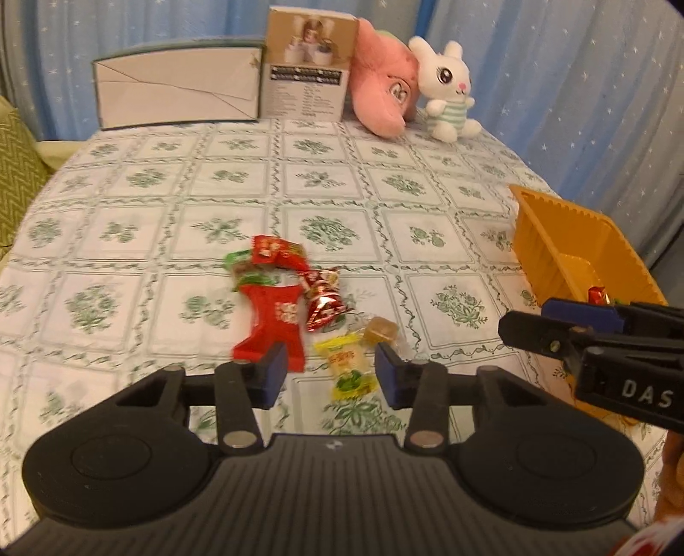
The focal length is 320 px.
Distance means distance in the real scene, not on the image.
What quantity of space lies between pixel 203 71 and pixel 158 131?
0.113m

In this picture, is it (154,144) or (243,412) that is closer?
(243,412)

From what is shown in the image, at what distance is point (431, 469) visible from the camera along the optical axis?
0.166 ft

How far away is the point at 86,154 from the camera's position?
0.337m

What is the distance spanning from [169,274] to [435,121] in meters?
0.475

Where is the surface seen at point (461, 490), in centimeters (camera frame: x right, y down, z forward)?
(2.3, 4.0, 4.4)

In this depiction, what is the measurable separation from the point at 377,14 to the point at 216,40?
0.351 metres

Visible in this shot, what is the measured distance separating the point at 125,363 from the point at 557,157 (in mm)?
1060

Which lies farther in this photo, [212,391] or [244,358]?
[244,358]

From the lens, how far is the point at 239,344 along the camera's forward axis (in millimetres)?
190

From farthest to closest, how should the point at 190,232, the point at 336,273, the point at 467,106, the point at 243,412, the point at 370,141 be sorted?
1. the point at 467,106
2. the point at 370,141
3. the point at 190,232
4. the point at 336,273
5. the point at 243,412

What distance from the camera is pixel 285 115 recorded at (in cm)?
47.1

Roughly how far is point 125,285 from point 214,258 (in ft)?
0.263

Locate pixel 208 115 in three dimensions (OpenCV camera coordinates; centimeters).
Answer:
(-19.2, -23.9, 42.3)

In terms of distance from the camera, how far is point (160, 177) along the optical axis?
0.316 metres

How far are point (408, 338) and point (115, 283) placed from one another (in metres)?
0.238

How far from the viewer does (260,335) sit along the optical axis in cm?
19.0

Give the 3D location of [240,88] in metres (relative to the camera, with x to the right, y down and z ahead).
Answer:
(-0.138, -0.271, 0.406)

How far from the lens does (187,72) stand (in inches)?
14.52

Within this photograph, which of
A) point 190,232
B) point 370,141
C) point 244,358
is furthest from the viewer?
point 370,141

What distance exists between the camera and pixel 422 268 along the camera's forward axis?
28.5 cm

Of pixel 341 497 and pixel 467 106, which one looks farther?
pixel 467 106

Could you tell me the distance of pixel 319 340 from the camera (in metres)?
0.220
